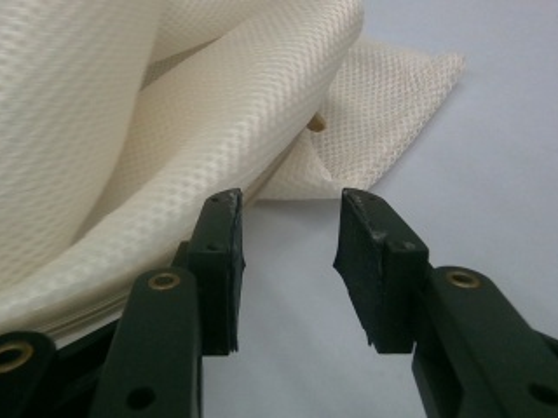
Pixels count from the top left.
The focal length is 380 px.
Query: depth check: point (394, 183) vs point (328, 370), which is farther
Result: point (394, 183)
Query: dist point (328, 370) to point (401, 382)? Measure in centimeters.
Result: approx. 3.0 cm
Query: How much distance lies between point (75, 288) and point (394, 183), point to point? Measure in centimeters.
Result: approx. 16.4 cm
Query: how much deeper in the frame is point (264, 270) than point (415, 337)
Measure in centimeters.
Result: approx. 11.5 cm
